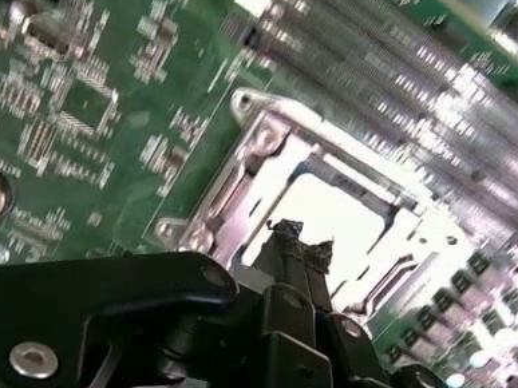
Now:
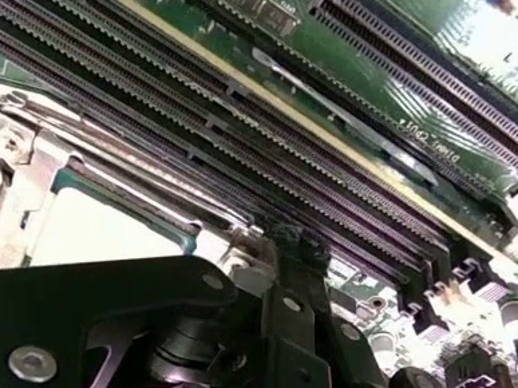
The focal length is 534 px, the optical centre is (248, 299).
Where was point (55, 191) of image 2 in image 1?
[291, 180]
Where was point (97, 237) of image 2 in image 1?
[314, 219]
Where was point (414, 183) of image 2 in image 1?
out of view
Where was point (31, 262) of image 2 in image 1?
[247, 248]
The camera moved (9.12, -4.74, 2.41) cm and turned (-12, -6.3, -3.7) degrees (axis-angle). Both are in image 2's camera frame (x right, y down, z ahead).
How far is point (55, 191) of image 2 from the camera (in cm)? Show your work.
Match in image 1: (291, 180)
Lens distortion: small
With the camera's turn undone = (291, 180) rotated by (12, 6.3, 3.7) degrees = (369, 57)
Shift in x = 369 - 55 = 314 px
Pixels from centre = 369 - 248 = 121 px
Depth = (focal length * move right - pixels from centre * move ahead) / shift = (534 * 9.12 - 121 * 2.41) / 314 = (4870.08 - 291.61) / 314 = 4578.47 / 314 = 14.6 cm
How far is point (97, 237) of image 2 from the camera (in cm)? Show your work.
Match in image 1: (314, 219)
Lens distortion: small
With the camera's turn undone = (314, 219) rotated by (12, 6.3, 3.7) degrees = (390, 103)
Shift in x = 390 - 97 = 293 px
Pixels from centre = 390 - 248 = 142 px
Depth = (focal length * move right - pixels from centre * move ahead) / shift = (534 * 9.12 - 142 * 2.41) / 293 = (4870.08 - 342.22) / 293 = 4527.86 / 293 = 15.5 cm
